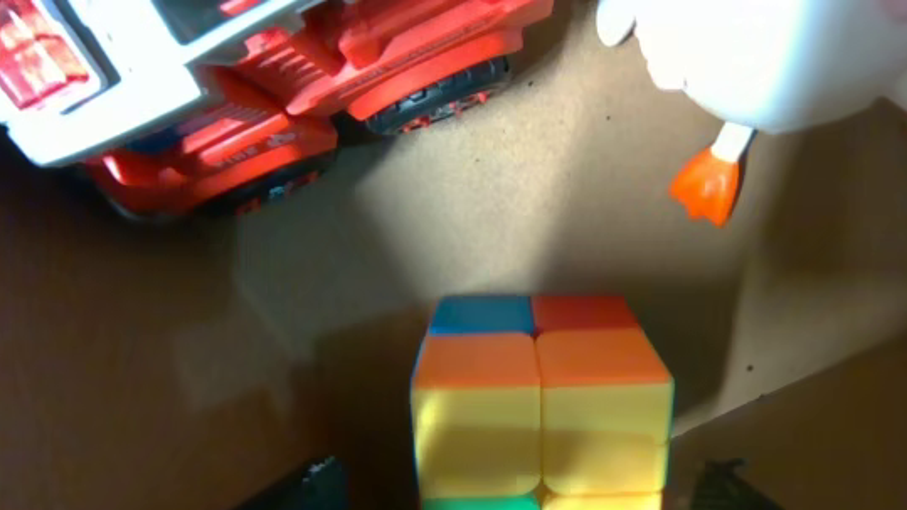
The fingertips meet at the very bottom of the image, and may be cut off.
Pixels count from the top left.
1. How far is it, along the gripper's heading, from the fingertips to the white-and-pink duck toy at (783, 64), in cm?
2.6
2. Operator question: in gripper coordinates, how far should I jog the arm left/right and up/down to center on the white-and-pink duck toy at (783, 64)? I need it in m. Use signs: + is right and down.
+0.045, -0.069
